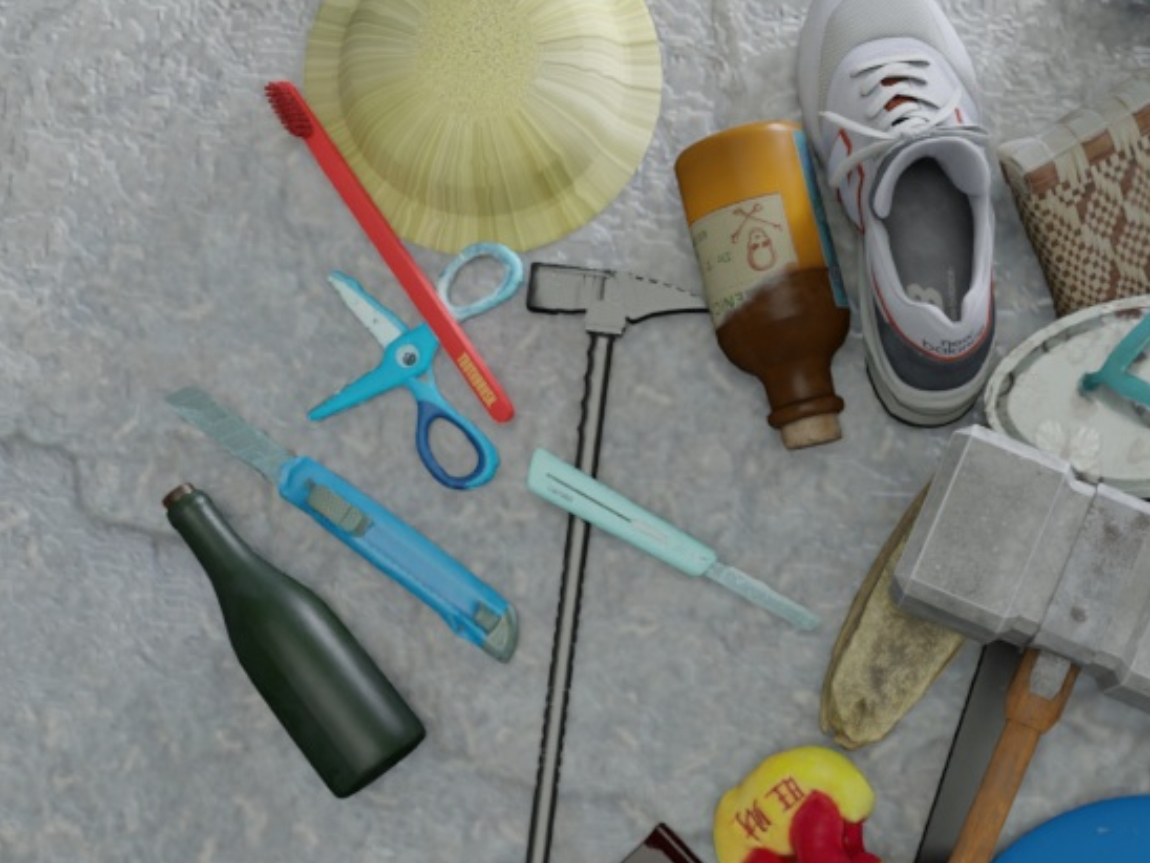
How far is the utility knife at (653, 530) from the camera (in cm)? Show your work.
Edges: (530, 463), (816, 628)
Actual span across the line of sight ≈ 16.5 cm
Span in the image = √((816 − 530)² + (628 − 463)²) = 330 px
Focal length ≈ 1930 px
Distance = focal length × actual span ÷ span in the image = 1930 × 16.5 ÷ 330 = 96.5 cm
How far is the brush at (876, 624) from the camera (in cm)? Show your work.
Edges: (936, 485), (820, 701)
Actual span across the line of sight ≈ 12.2 cm
Span in the image = √((936 − 820)² + (701 − 485)²) = 245 px
Distance = focal length × actual span ÷ span in the image = 1930 × 12.2 ÷ 245 = 96.1 cm
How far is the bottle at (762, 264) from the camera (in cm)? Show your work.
Edges: (733, 127), (810, 446)
Actual span across the line of sight ≈ 16.2 cm
Span in the image = √((810 − 733)² + (446 − 127)²) = 328 px
Distance = focal length × actual span ÷ span in the image = 1930 × 16.2 ÷ 328 = 95.3 cm
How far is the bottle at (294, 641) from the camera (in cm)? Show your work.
Edges: (173, 488), (386, 773)
Actual span across the line of sight ≈ 17.6 cm
Span in the image = √((386 − 173)² + (773 − 488)²) = 356 px
Distance = focal length × actual span ÷ span in the image = 1930 × 17.6 ÷ 356 = 95.4 cm
